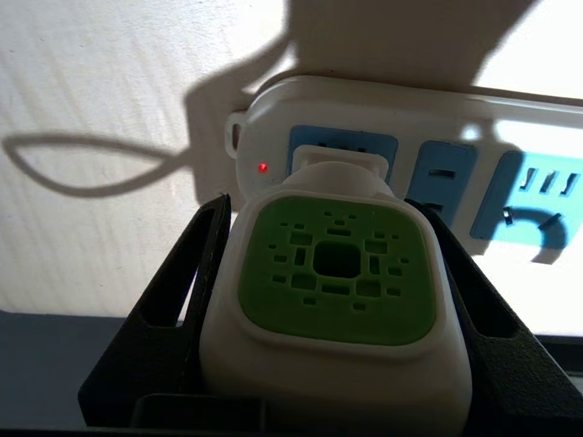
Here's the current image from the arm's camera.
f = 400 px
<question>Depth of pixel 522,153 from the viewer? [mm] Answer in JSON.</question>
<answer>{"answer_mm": 137}</answer>
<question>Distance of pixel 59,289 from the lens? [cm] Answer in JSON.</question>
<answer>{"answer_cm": 24.8}</answer>
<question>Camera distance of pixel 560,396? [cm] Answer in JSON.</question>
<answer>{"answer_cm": 7.4}</answer>
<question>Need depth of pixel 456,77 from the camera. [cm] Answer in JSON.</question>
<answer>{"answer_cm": 15.4}</answer>
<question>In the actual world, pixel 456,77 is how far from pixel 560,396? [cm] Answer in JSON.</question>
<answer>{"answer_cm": 11.9}</answer>
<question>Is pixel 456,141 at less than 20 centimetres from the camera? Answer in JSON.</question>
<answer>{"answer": true}</answer>
